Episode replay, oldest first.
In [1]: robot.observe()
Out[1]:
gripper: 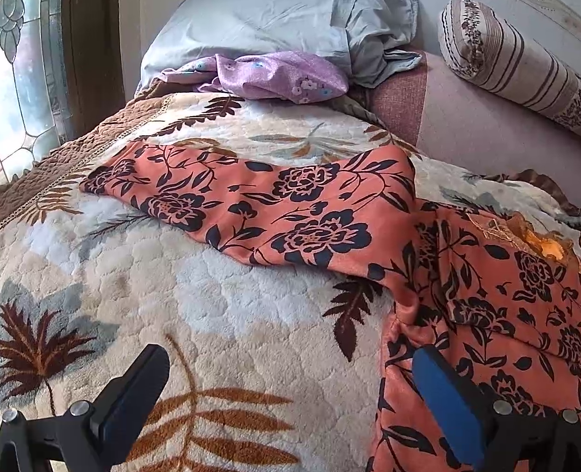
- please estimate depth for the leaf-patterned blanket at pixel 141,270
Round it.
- Roughly 20 cm.
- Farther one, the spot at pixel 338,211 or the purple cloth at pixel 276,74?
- The purple cloth at pixel 276,74.
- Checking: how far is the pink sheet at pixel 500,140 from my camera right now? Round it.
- Roughly 43 cm.
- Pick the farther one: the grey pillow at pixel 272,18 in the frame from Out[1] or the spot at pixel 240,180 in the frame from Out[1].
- The grey pillow at pixel 272,18 in the frame from Out[1].
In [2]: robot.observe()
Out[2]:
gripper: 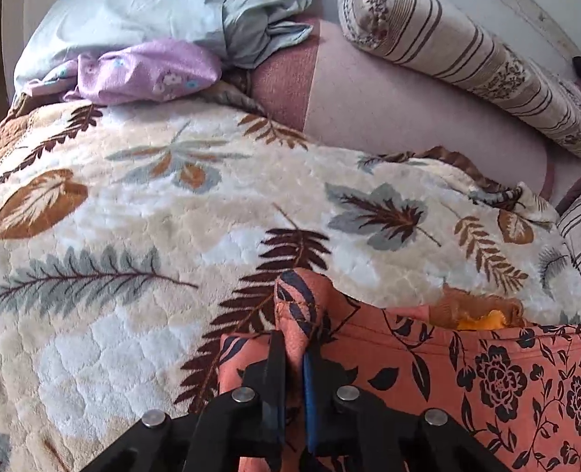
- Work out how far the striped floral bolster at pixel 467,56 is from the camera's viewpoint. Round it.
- Roughly 32 cm.
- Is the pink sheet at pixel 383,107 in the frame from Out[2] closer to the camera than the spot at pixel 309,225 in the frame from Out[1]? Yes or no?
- No.
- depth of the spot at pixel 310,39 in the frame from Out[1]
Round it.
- Roughly 46 cm.
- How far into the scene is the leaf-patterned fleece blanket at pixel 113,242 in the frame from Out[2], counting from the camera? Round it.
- Roughly 22 cm.
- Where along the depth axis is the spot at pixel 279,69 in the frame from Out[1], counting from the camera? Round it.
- Roughly 41 cm.
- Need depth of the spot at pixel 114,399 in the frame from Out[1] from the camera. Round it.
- Roughly 6 cm.
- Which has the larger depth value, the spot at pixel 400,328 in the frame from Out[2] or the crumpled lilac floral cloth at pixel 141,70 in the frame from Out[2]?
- The crumpled lilac floral cloth at pixel 141,70 in the frame from Out[2].
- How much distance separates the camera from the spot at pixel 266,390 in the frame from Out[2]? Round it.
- Roughly 8 cm.
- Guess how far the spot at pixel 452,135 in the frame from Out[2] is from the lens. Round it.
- Roughly 46 cm.
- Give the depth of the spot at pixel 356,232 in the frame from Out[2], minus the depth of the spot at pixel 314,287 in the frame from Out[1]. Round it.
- 10 cm.
